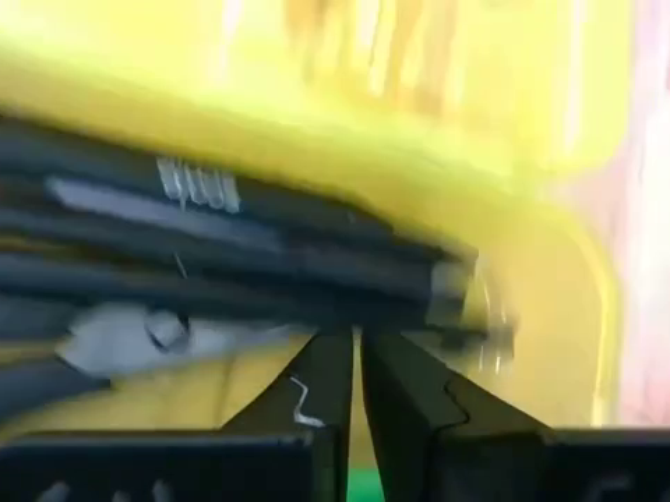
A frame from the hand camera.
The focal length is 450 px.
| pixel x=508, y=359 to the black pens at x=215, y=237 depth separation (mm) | 26 |
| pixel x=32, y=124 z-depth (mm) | 107 |
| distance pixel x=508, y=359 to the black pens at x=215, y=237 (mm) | 95 |
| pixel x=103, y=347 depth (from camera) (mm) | 107 |
